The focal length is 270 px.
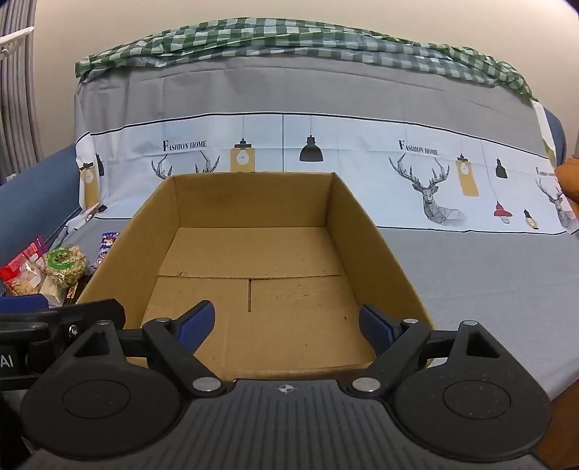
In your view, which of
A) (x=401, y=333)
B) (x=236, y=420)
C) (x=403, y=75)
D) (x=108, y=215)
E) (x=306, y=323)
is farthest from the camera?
(x=403, y=75)

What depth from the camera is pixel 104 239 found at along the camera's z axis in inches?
17.20

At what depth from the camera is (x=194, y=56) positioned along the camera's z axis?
0.55 metres

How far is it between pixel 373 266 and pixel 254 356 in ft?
0.53

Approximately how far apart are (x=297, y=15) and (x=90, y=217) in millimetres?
853

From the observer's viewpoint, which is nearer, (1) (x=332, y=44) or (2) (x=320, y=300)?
(2) (x=320, y=300)

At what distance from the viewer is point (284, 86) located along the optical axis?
0.60 metres

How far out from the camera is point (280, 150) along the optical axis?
2.098ft

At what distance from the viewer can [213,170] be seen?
63.5 cm

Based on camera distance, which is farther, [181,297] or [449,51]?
[449,51]

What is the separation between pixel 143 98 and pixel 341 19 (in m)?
0.66

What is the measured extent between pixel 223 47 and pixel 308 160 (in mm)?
379

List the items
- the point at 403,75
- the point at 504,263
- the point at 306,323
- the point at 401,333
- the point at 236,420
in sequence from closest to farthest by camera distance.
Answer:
the point at 236,420
the point at 401,333
the point at 306,323
the point at 504,263
the point at 403,75

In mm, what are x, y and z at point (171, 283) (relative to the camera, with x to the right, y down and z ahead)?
(-162, 57, 352)

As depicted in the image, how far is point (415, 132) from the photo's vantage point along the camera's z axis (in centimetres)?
63.8

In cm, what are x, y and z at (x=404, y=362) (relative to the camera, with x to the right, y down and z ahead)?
(3.2, 3.3, 6.5)

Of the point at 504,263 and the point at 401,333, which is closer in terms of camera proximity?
the point at 401,333

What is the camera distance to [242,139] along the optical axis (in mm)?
628

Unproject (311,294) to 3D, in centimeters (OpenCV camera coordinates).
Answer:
(3.2, 6.8, 34.9)

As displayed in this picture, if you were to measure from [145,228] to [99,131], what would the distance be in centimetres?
51.3

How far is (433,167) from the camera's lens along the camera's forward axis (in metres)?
0.63

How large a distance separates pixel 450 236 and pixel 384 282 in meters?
0.38

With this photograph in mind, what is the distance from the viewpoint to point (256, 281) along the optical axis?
0.37 m
